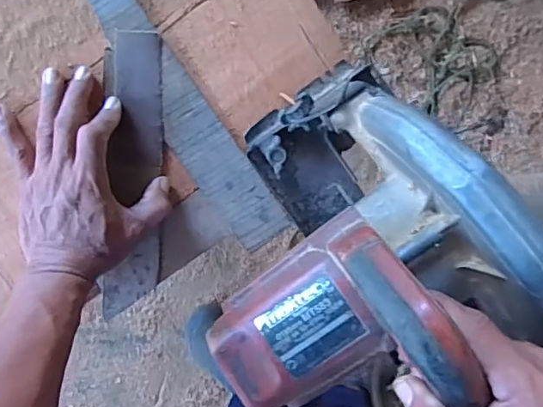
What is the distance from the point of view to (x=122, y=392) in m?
1.052

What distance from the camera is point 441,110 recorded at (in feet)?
3.158

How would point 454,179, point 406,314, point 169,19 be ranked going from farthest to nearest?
1. point 169,19
2. point 454,179
3. point 406,314

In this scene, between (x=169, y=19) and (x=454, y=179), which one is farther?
(x=169, y=19)

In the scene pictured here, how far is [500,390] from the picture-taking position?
11.77 inches

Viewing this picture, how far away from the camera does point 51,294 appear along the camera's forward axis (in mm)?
367

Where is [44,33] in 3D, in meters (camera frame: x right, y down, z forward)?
(-0.186, -0.138, 0.405)

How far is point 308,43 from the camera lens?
437mm

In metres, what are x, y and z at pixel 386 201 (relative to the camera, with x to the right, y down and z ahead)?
(0.078, -0.003, 0.373)

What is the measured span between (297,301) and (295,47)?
0.690 ft

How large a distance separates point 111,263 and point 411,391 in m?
0.236

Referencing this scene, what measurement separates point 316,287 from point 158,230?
0.160 m

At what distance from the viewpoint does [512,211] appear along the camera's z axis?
0.305 m

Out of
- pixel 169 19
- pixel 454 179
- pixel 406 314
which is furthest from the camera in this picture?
pixel 169 19

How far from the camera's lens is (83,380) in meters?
1.041

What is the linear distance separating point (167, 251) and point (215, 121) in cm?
12.1

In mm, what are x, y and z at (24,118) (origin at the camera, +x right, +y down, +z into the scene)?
(-205, -70, 414)

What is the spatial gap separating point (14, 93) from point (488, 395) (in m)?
0.397

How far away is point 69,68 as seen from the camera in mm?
414

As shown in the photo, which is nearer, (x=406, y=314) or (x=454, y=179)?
(x=406, y=314)

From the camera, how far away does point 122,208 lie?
41.3 centimetres

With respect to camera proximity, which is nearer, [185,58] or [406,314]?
[406,314]

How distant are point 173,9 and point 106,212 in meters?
0.175
